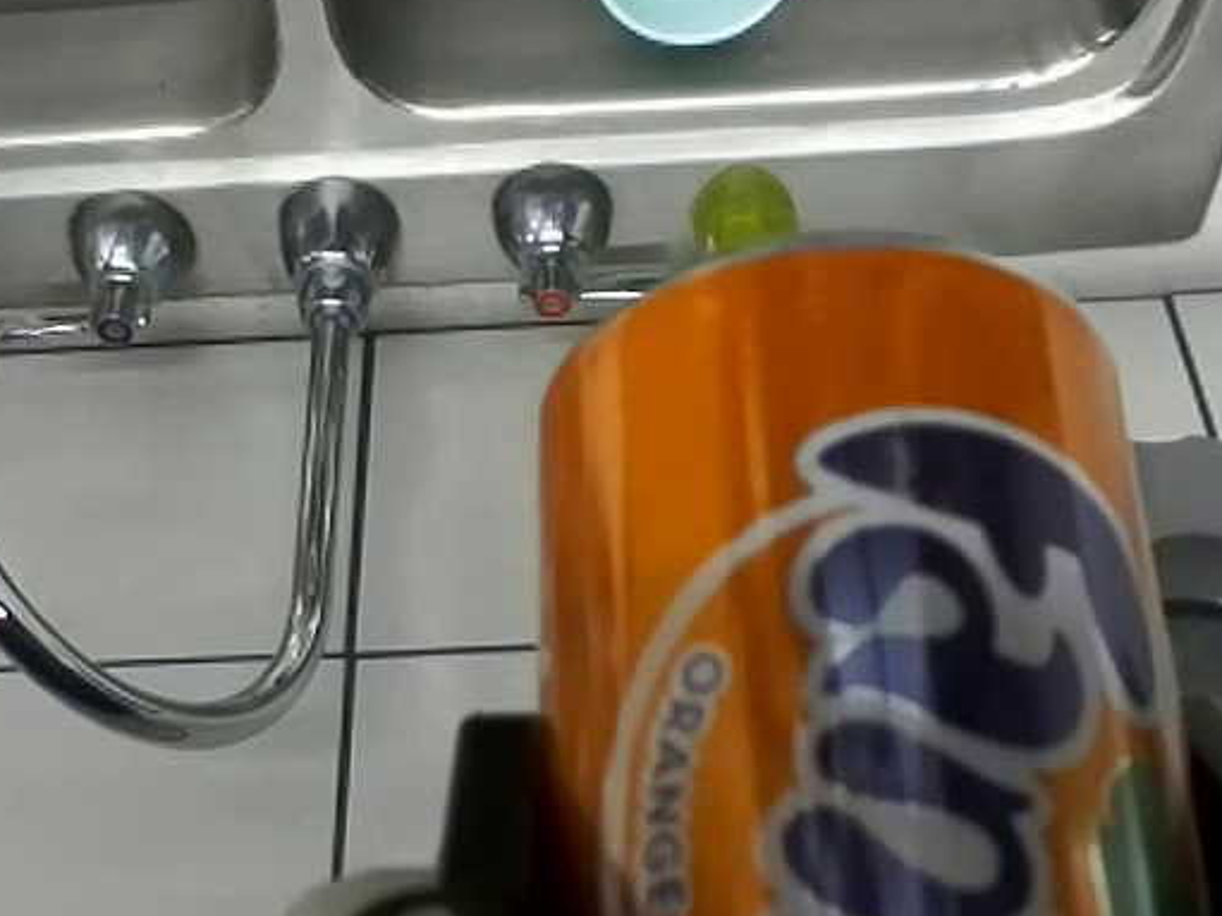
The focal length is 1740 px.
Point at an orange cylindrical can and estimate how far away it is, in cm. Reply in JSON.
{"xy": [857, 649], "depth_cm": 13.2}
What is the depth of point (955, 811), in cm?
12.7
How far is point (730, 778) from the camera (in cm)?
13.3
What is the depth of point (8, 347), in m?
0.909
